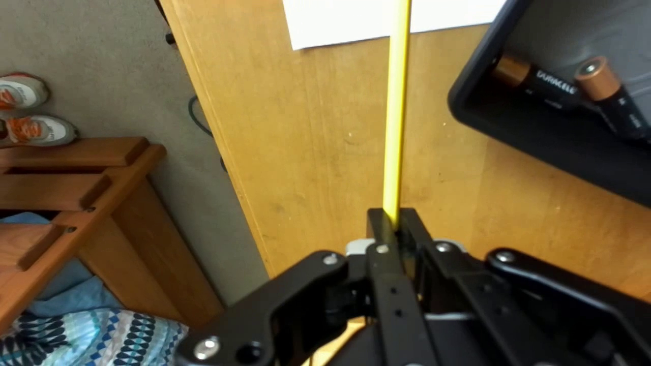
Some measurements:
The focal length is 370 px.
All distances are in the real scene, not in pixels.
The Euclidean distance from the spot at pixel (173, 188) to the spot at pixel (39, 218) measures 0.45 m.
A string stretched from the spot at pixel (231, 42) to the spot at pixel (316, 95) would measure 0.06 m.
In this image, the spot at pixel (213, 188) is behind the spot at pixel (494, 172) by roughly 1.18 m.
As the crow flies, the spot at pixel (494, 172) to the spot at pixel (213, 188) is 1.30 m.
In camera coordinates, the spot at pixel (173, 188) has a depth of 1.45 m.
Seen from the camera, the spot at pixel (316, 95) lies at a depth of 0.23 m.
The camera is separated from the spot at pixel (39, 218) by 1.06 m.
